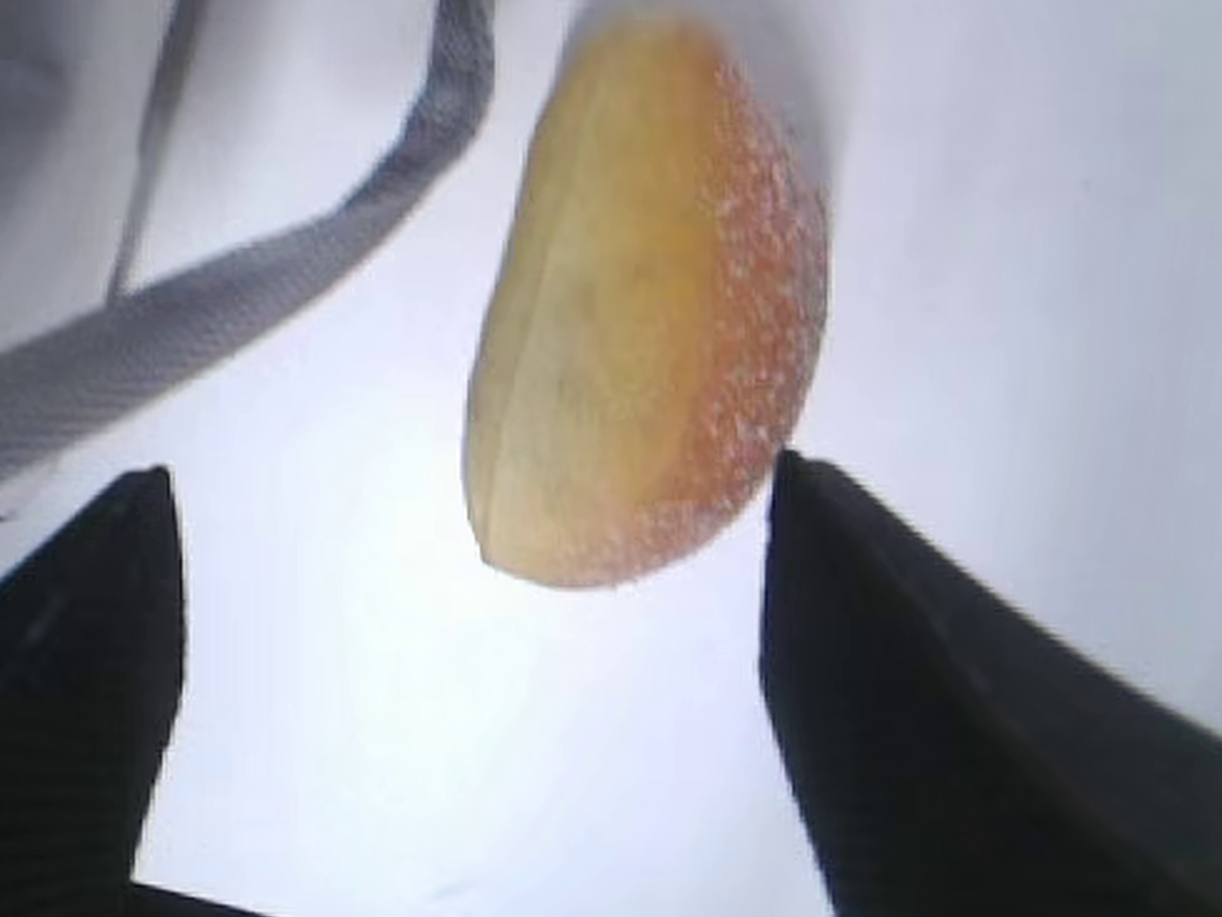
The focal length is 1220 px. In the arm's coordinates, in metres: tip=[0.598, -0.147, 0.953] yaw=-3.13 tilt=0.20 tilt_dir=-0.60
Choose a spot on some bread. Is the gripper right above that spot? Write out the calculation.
Bread: at (650, 303)
Where the gripper would land: (554, 264)
Gap right in the picture: about 0.018 m
Gap up in the picture: about -0.005 m
Picture right, in the arm's axes = (cos(yaw), sin(yaw)) = (cos(-3.13), sin(-3.13)) = (-1.000, -0.012)
Picture up, in the arm's axes = (-sin(yaw), cos(yaw)) = (0.012, -1.000)
Move = gap right * picture right + gap up * picture up = 0.018 * (-1.000, -0.012) + (-0.005) * (0.012, -1.000) = (-0.018, 0.005) m
Goal = tip + move = (0.598, -0.147) + (-0.018, 0.005) = (0.580, -0.142) m
Distance to move = sqrt((-0.018)^2 + 0.005^2) = 0.019 m
Lined up (within 0.02 m)? 0.019 < 0.02, so yes
